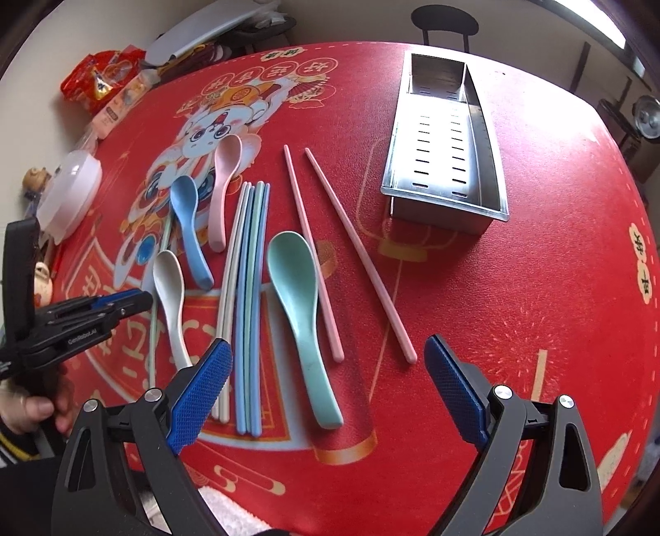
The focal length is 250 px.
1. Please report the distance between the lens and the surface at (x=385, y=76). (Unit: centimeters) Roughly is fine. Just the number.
28
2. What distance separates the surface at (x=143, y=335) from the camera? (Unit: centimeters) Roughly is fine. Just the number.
21
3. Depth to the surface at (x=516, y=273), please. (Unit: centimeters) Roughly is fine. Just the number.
17
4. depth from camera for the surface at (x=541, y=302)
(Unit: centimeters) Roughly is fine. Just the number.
15
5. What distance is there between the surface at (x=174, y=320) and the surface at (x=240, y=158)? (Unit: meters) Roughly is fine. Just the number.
0.18
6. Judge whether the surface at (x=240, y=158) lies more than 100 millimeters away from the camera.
yes
